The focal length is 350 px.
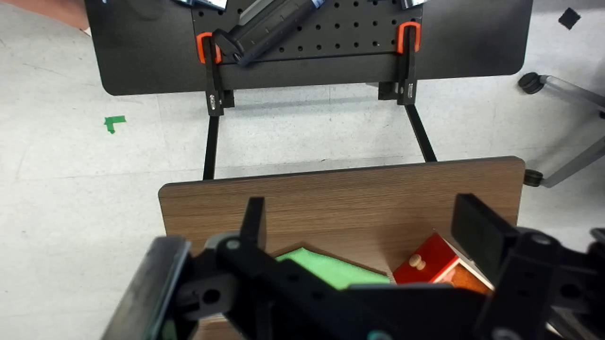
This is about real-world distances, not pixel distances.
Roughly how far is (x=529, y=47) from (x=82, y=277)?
1939 mm

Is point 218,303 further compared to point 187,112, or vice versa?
point 187,112

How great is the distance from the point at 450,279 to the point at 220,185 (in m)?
0.427

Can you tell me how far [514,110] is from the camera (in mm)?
1250

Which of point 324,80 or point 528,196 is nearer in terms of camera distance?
point 324,80

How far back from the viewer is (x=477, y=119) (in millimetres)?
1259

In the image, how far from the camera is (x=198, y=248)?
638 millimetres

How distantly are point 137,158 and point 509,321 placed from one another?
1427mm

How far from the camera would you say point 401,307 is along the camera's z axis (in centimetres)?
8.8

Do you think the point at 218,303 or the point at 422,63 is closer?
the point at 218,303

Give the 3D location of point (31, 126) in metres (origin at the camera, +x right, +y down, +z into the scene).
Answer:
(-0.993, -0.164, 1.268)

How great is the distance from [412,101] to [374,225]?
0.253 metres

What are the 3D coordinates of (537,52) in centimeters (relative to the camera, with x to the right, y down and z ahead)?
(78.8, -40.1, 116.7)

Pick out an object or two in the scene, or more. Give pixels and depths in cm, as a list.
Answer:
- black bench [307, 71]: 51.1 cm

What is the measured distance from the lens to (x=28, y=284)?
1.490m

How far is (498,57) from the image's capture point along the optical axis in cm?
52.3

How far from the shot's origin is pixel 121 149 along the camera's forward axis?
1.312 m

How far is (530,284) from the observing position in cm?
8.7
